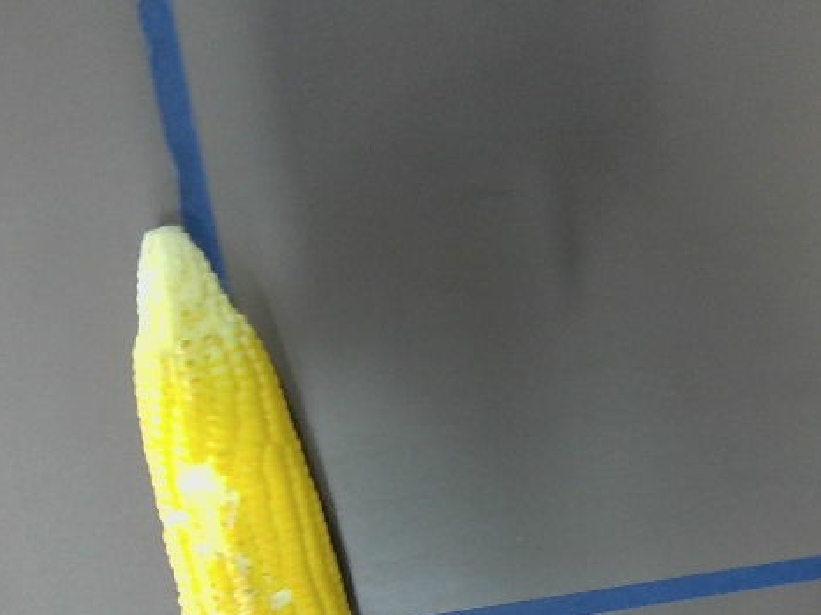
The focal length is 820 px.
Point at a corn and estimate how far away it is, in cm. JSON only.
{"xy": [263, 598], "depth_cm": 24.9}
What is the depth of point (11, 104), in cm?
25.2
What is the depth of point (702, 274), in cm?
28.2
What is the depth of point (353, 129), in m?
0.262
